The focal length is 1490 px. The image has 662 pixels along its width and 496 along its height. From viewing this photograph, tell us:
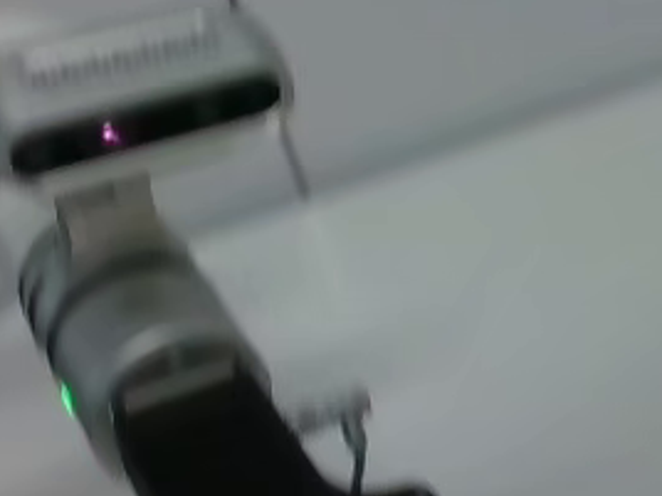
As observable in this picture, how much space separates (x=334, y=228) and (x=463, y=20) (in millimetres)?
148

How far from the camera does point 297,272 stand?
809 mm

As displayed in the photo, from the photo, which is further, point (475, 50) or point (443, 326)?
point (475, 50)

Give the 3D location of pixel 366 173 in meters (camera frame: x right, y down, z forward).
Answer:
(0.022, -0.045, 0.906)

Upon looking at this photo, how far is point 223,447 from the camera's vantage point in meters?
0.384

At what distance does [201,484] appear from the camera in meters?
0.376

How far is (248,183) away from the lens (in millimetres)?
895

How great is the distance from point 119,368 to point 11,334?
0.459 meters

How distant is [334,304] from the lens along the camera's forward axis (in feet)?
2.492

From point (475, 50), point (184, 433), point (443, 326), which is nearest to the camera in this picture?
point (184, 433)

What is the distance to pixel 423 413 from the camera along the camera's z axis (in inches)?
25.31

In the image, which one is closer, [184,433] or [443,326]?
[184,433]

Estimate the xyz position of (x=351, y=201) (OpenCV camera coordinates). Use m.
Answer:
(0.012, -0.027, 0.873)

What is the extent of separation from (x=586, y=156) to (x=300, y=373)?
23.0 cm

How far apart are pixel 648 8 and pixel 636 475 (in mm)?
412

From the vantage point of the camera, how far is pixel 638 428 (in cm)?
58.5

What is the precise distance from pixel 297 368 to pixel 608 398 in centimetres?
16.6

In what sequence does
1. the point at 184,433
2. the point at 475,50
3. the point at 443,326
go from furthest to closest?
the point at 475,50, the point at 443,326, the point at 184,433

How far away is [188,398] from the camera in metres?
0.397

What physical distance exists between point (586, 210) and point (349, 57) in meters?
0.185

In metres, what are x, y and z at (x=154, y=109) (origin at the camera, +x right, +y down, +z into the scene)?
(-0.048, -0.038, 0.412)

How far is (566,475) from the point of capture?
0.573m
